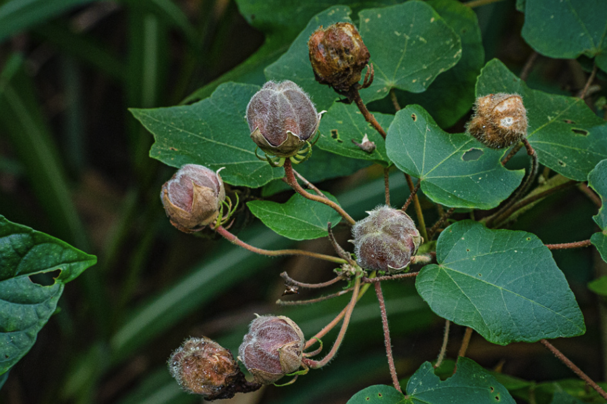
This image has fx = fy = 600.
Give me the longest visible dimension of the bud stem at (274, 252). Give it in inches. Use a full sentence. The true length of the bud stem at (274, 252), not its pixel size, is 1.7 in.
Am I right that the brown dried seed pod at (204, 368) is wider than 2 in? no
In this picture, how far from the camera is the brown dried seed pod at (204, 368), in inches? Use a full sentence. The camera sees the brown dried seed pod at (204, 368) at a depth of 7.5 in.
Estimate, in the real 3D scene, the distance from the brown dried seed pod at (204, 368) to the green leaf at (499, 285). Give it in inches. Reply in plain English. Straight-line distance, the brown dried seed pod at (204, 368) to the green leaf at (499, 285): 3.8 in.
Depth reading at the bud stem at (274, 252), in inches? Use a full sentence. The scene depth at the bud stem at (274, 252) is 8.0 in.
